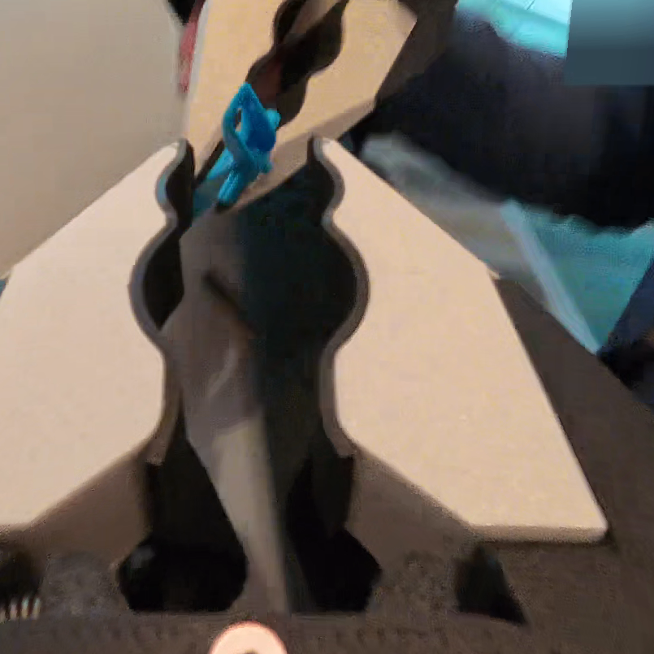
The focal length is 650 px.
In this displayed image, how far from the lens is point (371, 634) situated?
2.24 inches

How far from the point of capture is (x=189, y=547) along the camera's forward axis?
0.753 ft

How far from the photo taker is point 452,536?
69 mm

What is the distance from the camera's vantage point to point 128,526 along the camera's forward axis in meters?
0.074

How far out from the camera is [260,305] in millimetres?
286

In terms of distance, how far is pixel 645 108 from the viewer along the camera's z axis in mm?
369

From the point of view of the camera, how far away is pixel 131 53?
1.280ft

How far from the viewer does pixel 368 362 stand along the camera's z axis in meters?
0.083
